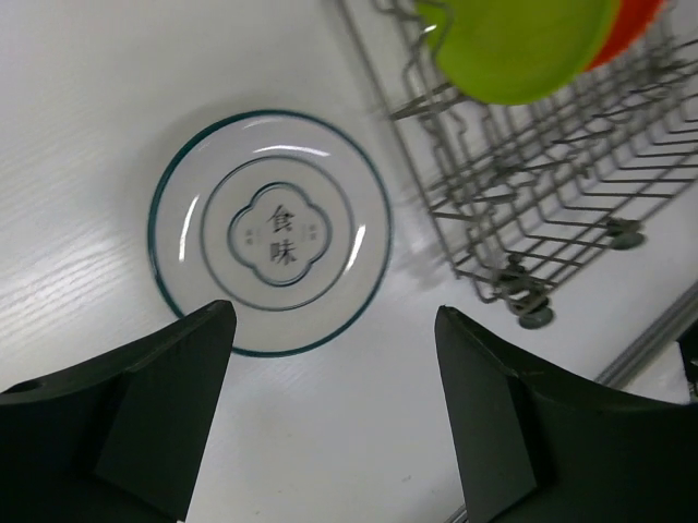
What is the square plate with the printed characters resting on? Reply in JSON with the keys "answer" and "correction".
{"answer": "a white surface", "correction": "The plate is round, not square."}

How far away from the viewer does pixel (300,442) sit?
37.2 cm

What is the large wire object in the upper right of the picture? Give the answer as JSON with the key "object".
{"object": "wire dish rack"}

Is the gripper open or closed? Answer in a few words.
It is open.

Could you tell me how far apart the white plate @ (271,231) and the small wheel @ (531,314) really are?
21.5 cm

How far is the white plate @ (271,231) from where the picture was taken?
32.1 cm

